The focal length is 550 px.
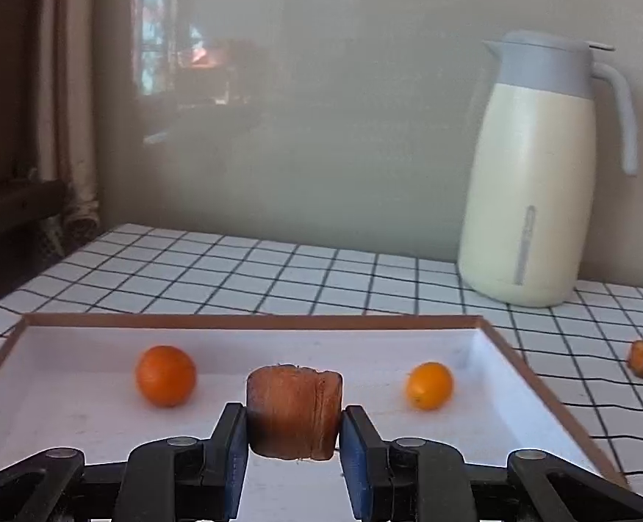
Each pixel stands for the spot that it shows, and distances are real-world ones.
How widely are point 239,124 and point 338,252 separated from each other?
210 millimetres

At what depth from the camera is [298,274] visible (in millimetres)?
593

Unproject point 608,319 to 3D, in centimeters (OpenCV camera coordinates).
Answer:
(31.0, 5.9, 53.5)

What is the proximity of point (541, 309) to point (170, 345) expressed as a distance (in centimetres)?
38.1

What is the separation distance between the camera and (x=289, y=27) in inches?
25.26

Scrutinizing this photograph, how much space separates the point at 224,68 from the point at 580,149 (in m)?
0.438

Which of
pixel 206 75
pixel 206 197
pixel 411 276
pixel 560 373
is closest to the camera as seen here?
pixel 560 373

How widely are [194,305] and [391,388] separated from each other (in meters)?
0.208

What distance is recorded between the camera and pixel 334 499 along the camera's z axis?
28.1 cm

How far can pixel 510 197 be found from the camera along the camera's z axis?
20.44 inches

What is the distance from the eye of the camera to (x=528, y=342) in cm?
47.7

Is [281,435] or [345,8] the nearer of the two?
[281,435]

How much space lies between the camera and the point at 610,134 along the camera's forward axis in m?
0.610

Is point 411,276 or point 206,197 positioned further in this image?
point 206,197

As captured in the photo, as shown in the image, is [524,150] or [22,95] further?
[22,95]

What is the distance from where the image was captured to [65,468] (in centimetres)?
8.3

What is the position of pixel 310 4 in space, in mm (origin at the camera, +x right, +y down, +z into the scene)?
(-11, -317, 628)

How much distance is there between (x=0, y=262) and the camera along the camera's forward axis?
584 mm

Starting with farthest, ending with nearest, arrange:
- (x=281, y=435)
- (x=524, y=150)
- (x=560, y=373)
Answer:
1. (x=524, y=150)
2. (x=560, y=373)
3. (x=281, y=435)

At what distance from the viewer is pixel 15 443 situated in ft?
0.941

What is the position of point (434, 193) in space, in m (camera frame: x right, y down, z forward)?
(0.141, -0.084, 0.674)

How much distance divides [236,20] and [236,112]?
4.80 inches

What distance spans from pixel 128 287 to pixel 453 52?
457 millimetres
